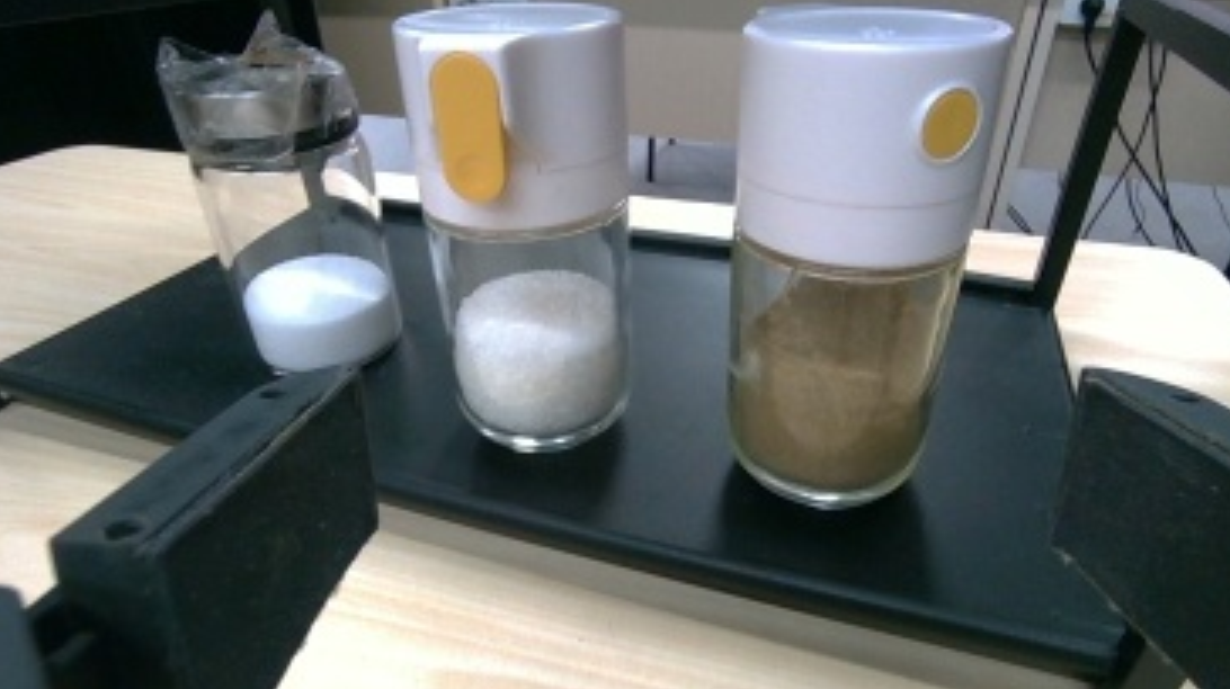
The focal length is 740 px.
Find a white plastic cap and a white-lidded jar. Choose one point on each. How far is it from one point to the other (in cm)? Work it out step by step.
White plastic cap: at (870, 79), depth ≈ 14.8 cm
White-lidded jar: at (508, 65), depth ≈ 16.1 cm
Gap in the image plane ≈ 7.6 cm
Depth gap = 16.1 − 14.8 = 1.3 cm
Total distance = √(gap in the image plane² + depth gap²) = √(7.6² + 1.3²) = 7.7 cm
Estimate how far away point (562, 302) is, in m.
0.206
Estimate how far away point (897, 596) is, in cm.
18.3
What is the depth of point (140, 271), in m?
0.386
